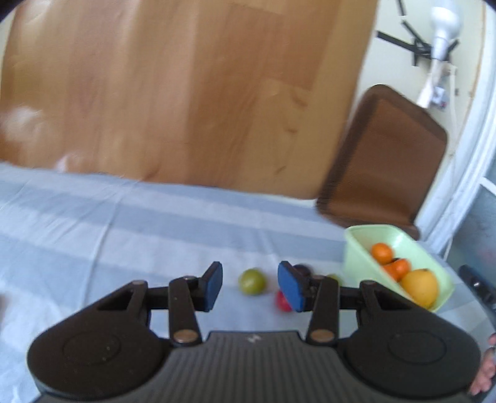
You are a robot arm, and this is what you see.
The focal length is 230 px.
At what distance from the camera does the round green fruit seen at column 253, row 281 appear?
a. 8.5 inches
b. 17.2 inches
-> a
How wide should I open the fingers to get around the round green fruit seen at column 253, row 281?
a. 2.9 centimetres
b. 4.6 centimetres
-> a
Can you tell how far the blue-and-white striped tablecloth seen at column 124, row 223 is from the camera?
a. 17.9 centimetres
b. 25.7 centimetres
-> b
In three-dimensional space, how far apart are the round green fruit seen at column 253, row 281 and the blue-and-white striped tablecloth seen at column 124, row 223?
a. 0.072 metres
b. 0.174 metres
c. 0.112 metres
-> b
